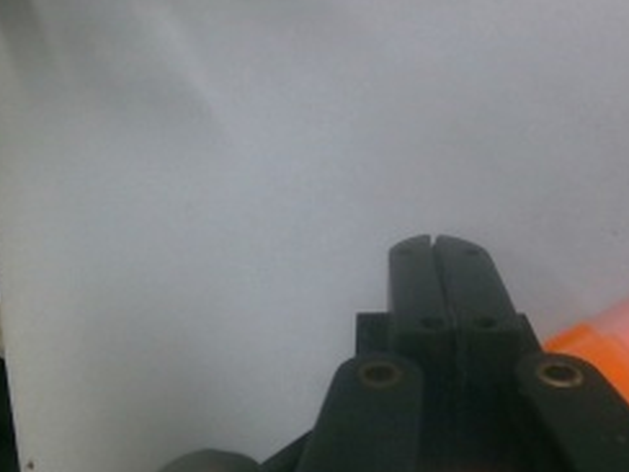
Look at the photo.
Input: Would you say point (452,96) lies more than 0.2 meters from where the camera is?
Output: nope
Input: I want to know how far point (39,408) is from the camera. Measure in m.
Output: 0.135 meters
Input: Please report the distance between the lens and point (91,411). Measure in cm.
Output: 13.2 centimeters
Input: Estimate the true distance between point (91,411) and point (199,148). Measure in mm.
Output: 76 millimeters
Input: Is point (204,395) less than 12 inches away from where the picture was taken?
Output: yep
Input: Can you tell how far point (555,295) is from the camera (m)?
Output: 0.122 meters
